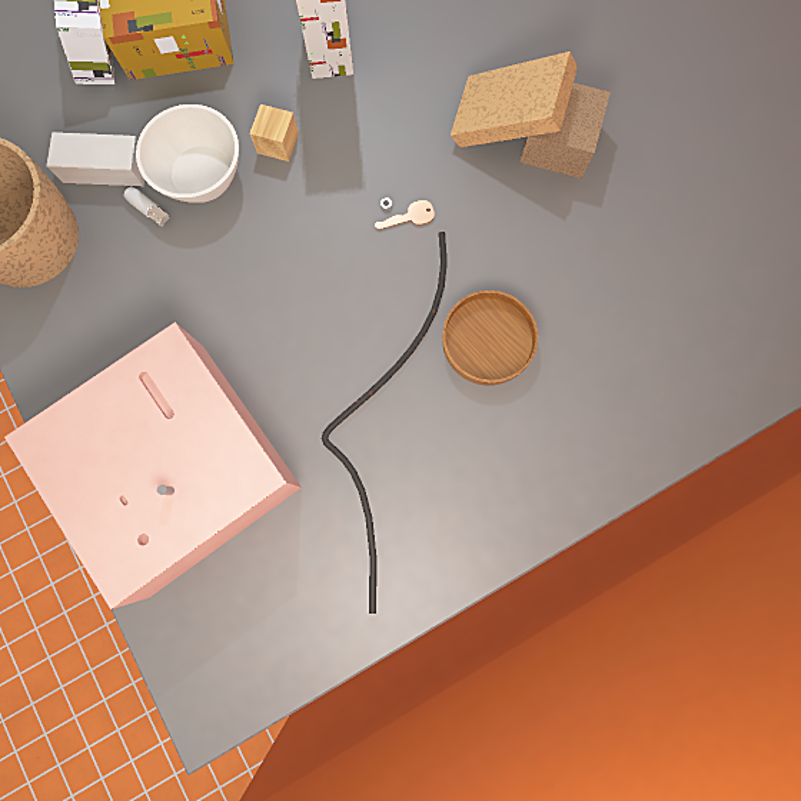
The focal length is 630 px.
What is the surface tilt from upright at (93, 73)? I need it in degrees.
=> 0
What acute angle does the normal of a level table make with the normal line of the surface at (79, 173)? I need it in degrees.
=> 88
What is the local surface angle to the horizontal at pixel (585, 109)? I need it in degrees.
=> 0
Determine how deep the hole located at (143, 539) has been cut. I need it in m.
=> 0.008
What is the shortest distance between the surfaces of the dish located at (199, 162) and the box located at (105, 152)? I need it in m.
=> 0.009
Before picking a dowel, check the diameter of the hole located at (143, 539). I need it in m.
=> 0.009
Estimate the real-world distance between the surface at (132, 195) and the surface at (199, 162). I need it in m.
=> 0.069
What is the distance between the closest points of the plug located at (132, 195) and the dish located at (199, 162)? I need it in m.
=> 0.015
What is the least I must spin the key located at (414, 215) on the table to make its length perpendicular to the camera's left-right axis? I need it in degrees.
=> 75
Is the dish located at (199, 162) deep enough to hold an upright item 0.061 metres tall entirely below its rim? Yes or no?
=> No.
